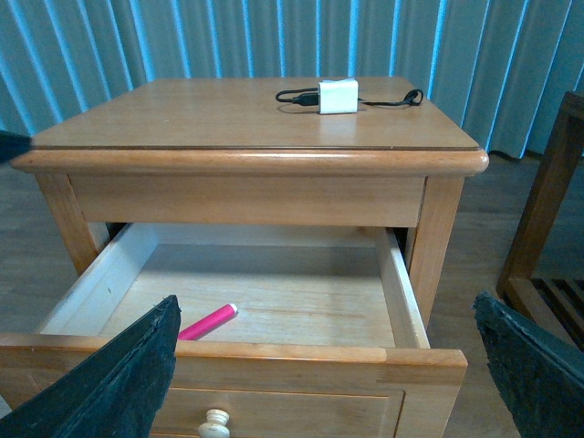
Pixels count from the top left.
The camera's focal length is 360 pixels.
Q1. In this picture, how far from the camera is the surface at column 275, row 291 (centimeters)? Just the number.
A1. 47.2

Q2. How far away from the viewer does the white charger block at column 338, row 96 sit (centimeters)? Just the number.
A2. 44.3

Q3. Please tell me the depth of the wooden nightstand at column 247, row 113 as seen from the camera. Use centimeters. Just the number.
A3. 46.4

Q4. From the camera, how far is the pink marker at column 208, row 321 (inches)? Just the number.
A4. 16.5

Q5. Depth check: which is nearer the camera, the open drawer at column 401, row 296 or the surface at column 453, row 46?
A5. open drawer at column 401, row 296

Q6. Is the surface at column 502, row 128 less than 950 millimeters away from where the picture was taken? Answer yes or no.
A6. no

